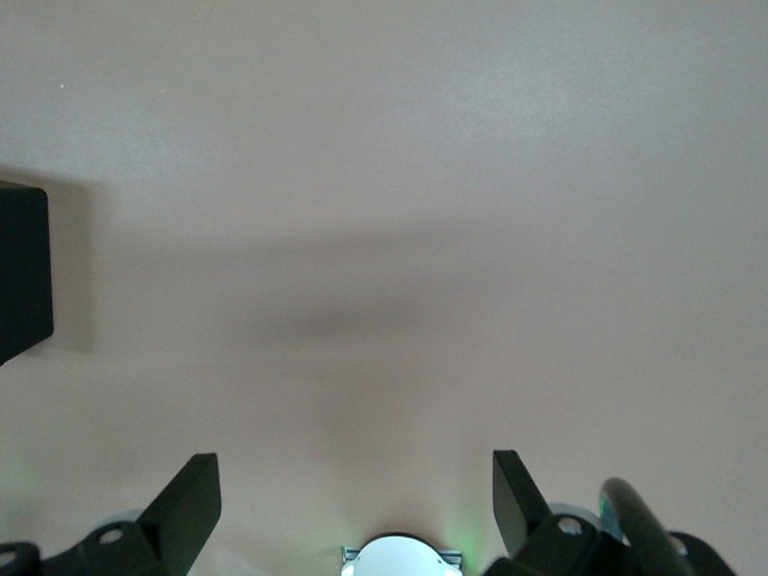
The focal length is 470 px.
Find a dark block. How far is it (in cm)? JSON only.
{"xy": [25, 243], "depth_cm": 60.5}
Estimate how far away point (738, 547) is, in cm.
63.9
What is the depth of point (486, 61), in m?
0.517
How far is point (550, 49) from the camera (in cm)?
50.5
